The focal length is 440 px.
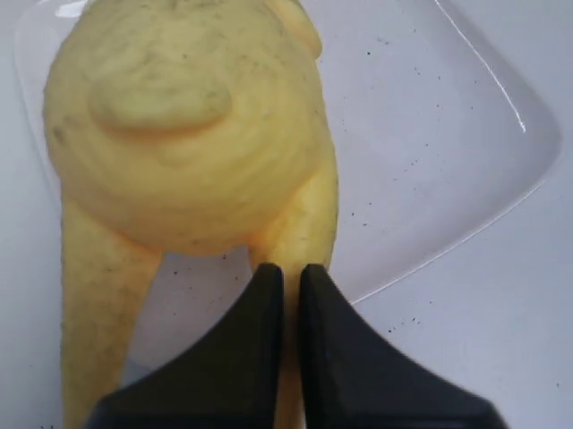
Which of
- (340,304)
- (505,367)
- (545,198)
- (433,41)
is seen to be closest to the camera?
(340,304)

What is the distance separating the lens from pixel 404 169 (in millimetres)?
229

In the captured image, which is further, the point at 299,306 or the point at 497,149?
the point at 497,149

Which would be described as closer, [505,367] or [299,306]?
[299,306]

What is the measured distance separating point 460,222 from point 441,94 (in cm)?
7.4

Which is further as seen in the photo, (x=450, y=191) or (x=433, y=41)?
(x=433, y=41)

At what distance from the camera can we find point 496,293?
209mm

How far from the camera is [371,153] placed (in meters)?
0.234

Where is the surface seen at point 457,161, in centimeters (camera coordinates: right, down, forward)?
(8.8, -1.8, 22.8)

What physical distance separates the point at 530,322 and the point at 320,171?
13.8 centimetres

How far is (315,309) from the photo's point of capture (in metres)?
0.091

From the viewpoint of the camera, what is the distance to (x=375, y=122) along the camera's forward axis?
0.788 feet

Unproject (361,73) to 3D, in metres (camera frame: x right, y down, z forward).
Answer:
(0.043, -0.070, 0.252)

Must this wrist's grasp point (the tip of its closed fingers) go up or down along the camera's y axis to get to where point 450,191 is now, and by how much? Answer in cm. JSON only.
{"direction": "up", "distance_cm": 3.6}

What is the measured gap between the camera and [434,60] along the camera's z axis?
0.824 feet

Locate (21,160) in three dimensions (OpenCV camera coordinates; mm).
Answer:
(-143, -20, 242)

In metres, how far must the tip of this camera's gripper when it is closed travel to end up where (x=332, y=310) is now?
0.033

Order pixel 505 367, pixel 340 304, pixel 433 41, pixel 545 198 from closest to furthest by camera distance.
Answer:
1. pixel 340 304
2. pixel 505 367
3. pixel 545 198
4. pixel 433 41

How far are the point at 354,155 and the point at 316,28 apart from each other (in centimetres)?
8.6

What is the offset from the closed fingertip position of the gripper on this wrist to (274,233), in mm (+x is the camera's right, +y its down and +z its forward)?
(-5, -23, 10)

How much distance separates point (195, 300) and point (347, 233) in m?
0.081

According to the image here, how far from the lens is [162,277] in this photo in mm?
216

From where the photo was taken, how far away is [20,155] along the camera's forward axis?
243 mm

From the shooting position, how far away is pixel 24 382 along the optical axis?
0.202 meters

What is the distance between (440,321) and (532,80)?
144 millimetres

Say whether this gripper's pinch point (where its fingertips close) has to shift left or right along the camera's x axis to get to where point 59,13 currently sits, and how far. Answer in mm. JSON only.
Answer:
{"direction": "left", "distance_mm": 133}

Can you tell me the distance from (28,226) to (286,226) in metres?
0.165
